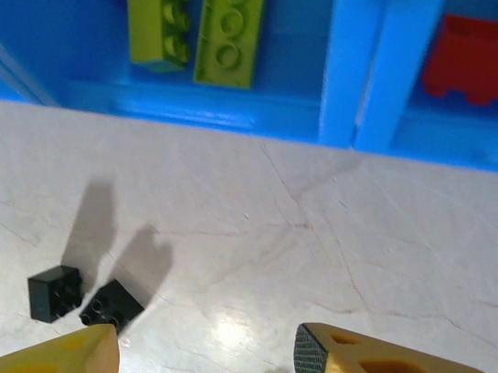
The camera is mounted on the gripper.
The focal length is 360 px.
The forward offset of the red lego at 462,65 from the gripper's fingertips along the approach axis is 8.6 cm.
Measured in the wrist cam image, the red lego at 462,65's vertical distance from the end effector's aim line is 6.1 cm up.
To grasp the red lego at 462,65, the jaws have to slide right.
